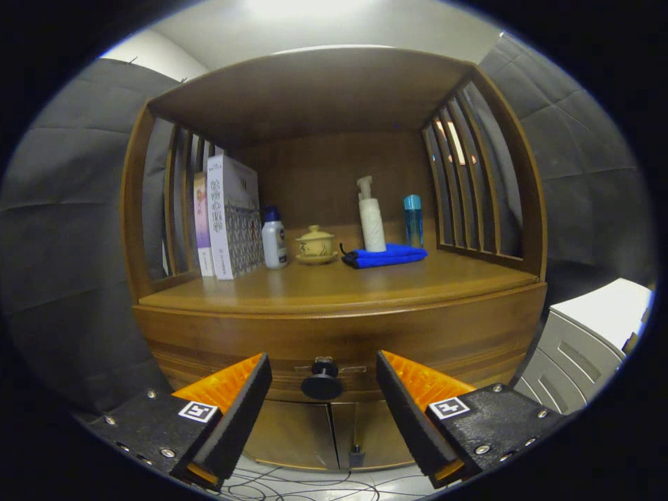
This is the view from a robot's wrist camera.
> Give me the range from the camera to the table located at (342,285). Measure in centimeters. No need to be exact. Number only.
28
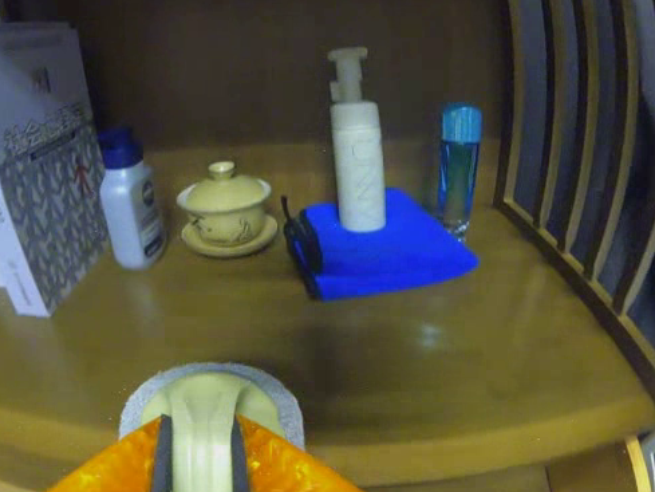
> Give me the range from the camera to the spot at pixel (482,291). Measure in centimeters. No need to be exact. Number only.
33
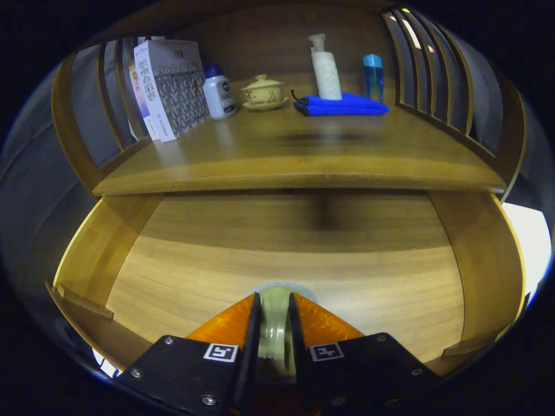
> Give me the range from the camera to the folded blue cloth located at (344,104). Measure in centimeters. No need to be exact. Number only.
24
